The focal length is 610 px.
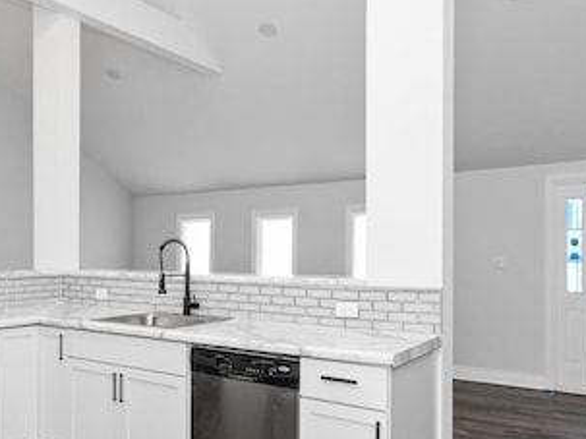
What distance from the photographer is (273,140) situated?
6309mm

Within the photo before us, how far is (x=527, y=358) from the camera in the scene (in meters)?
5.71

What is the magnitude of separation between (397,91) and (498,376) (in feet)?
12.8

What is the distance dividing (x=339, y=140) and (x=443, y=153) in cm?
337

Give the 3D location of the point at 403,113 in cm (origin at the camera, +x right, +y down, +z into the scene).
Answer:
(47, -46, 278)

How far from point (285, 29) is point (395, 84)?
8.00 ft

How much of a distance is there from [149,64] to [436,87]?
384cm

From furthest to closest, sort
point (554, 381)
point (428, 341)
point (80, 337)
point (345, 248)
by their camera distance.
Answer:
point (345, 248)
point (554, 381)
point (80, 337)
point (428, 341)

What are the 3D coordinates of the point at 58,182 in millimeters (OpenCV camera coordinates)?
(-1668, -259, 4174)

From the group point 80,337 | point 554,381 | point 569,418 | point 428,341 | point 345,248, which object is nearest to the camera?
point 428,341

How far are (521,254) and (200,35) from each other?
11.5 ft

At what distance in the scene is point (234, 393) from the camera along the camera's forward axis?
2.52 metres

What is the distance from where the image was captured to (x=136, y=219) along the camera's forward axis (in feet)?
27.4

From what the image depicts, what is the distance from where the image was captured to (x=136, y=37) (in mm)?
4757

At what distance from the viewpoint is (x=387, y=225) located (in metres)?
2.79

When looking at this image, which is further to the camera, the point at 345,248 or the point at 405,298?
the point at 345,248

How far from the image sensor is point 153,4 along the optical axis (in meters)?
5.21

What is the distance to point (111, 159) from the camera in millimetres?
7665

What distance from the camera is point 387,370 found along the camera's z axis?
2.19m

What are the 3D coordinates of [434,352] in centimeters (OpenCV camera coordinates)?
(60, 58, 267)

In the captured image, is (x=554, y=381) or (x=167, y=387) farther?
(x=554, y=381)

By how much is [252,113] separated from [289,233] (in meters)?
1.74

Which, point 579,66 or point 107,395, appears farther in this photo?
point 579,66
